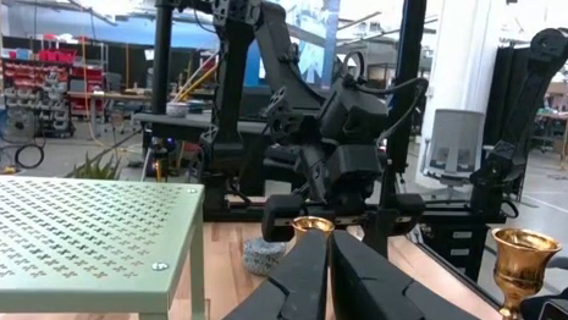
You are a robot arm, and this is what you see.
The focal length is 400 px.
> How far into the scene is the point at x=89, y=261, counting from the camera? Reply in plain English.
Depth: 9.1 inches.
> Tell me if the point at x=36, y=298 is farther away than the point at x=257, y=261. (Y/N)
N
> Relative to the point at x=104, y=238, how far back does the point at x=365, y=218 sit? Reply in plain English.
It's 6.9 inches deeper.
> What's the distance to the point at x=247, y=285 from the camera position? Reply in plain English.
I'd say 20.4 inches.
